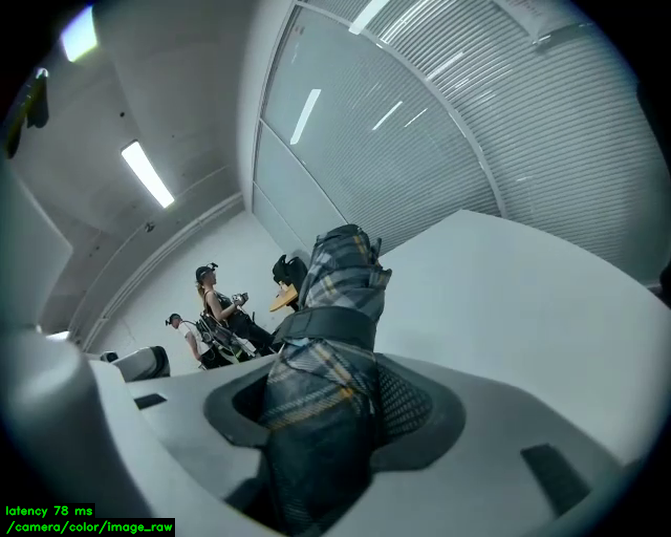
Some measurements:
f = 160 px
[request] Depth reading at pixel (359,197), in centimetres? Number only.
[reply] 109
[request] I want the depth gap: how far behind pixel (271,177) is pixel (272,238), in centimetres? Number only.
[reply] 126
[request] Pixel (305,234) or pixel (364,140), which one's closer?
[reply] pixel (364,140)
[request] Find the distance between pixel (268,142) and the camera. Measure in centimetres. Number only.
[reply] 125
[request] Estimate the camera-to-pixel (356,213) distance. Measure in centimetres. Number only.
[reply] 120
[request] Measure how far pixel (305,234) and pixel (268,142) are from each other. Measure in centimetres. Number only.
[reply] 112
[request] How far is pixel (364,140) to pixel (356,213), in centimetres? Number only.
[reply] 54
